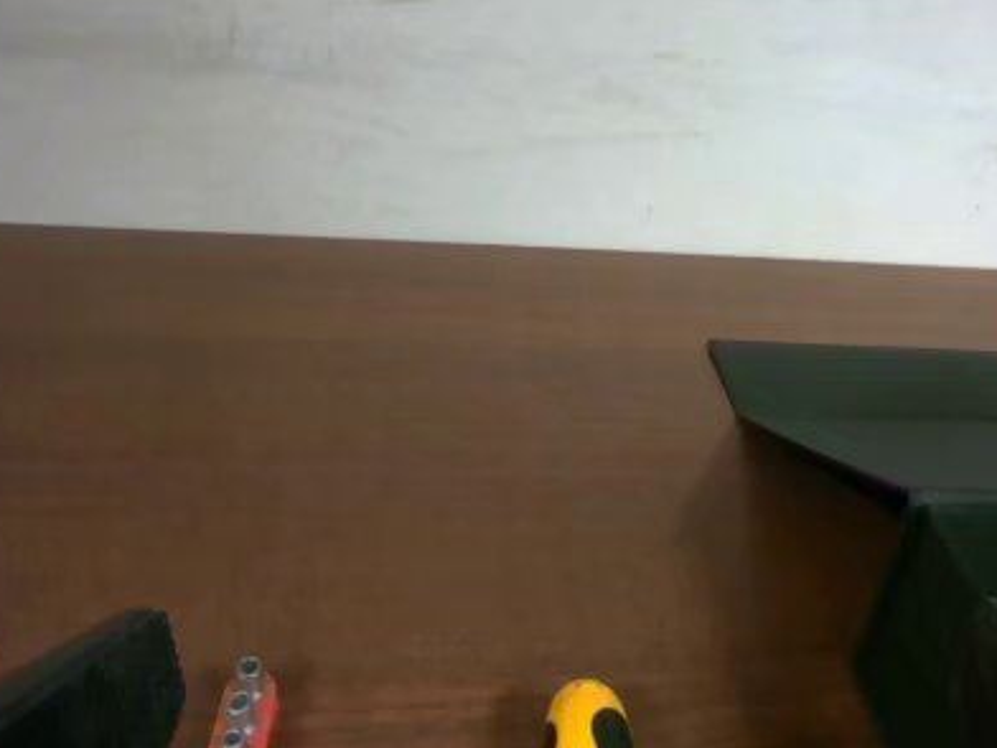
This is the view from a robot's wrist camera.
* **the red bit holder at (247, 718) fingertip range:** 8.0 inches
